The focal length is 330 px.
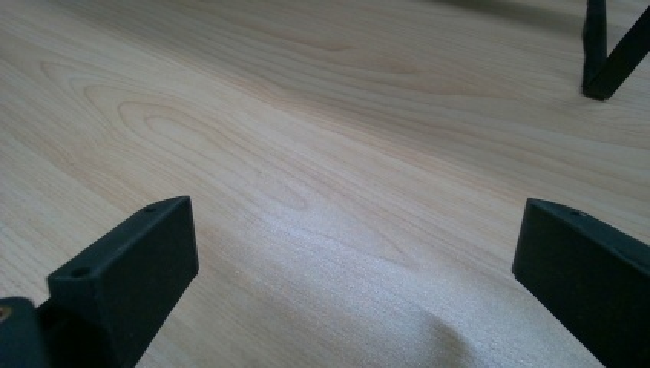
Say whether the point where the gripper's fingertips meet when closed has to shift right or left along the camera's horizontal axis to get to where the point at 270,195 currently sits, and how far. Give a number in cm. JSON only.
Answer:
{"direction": "left", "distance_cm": 2.9}

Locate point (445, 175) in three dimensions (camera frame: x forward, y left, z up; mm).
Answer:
(136, -50, 4)

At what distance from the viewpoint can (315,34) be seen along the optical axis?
0.218 meters

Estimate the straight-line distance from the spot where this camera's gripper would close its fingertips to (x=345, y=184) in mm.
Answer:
20

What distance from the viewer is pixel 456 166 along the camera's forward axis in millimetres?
140

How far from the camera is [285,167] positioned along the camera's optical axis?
0.136m

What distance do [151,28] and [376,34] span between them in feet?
0.483

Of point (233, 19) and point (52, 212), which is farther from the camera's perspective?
point (233, 19)

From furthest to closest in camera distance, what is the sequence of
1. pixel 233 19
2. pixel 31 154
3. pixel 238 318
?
pixel 233 19 → pixel 31 154 → pixel 238 318

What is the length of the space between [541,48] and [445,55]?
6.6 centimetres

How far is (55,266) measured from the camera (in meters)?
0.105

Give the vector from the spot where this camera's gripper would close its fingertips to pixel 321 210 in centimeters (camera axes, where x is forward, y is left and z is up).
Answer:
(1.0, 1.0, -0.1)

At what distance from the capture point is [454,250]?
0.370 ft

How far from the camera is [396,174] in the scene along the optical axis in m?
0.136

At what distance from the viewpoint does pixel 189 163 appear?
136 mm

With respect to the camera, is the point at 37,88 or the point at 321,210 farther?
the point at 37,88

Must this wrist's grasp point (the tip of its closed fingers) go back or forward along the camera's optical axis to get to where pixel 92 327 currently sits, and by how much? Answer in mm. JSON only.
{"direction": "back", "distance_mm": 59}

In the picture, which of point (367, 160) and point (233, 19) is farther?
point (233, 19)

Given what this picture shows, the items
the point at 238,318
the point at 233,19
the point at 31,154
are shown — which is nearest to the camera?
the point at 238,318

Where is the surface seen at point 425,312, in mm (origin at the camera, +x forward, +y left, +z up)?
(99, -30, -38)

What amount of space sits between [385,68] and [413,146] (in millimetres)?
67

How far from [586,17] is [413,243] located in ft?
0.807

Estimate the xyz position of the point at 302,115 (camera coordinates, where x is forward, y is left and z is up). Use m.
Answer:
(0.159, 0.010, 0.033)

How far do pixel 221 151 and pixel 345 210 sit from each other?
0.060 metres

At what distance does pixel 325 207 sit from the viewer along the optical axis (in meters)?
0.123

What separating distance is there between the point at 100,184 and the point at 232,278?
0.069 meters

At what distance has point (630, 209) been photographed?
0.416 feet
